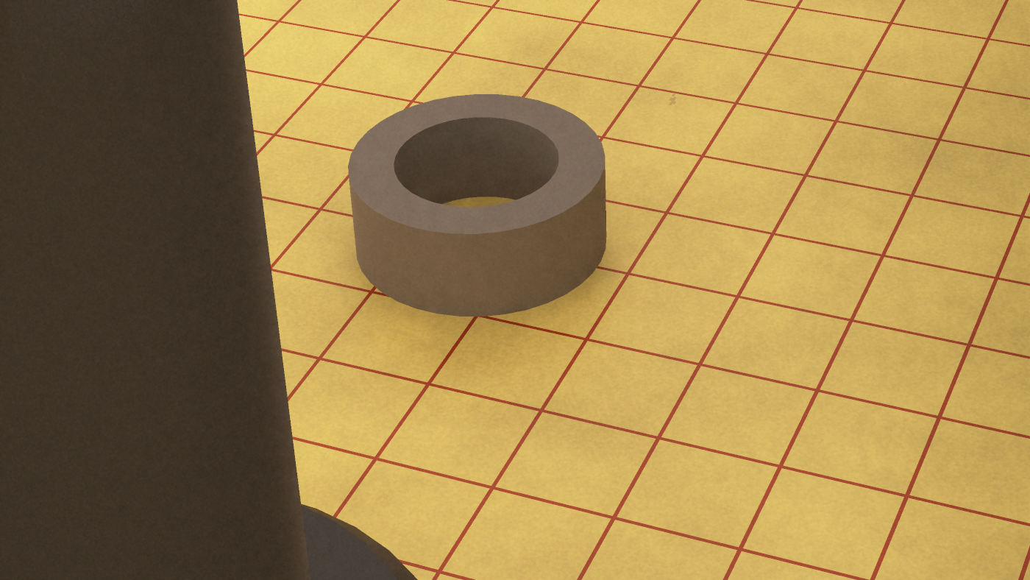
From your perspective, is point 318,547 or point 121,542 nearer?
point 121,542

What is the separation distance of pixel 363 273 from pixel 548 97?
7.4cm

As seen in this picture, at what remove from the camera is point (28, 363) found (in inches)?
9.42

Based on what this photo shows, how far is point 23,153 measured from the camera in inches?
8.81

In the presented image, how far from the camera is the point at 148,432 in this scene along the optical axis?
250 millimetres

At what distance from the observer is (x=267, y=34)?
0.51 metres

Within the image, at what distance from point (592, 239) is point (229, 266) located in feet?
0.61

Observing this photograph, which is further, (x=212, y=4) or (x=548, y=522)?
(x=548, y=522)

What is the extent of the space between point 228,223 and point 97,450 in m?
0.03

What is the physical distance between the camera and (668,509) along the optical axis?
377 millimetres

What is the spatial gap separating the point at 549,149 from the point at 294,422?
3.12 inches

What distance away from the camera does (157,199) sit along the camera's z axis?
0.769ft

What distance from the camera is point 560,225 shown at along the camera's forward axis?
41.7 centimetres

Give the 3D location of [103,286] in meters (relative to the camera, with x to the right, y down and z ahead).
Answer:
(-0.044, 0.000, 0.236)

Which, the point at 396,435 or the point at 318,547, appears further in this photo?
the point at 396,435

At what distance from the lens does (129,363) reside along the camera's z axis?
243 mm

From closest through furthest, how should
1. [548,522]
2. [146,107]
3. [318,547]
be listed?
[146,107], [318,547], [548,522]

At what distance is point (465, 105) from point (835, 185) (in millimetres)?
77

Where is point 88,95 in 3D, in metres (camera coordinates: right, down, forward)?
(-0.043, -0.019, 0.224)

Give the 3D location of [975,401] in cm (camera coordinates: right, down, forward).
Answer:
(8.2, 2.0, 39.7)

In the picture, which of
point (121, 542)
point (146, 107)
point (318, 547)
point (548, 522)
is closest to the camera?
point (146, 107)

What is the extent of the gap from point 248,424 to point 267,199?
0.656 ft

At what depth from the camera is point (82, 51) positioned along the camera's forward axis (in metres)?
0.22
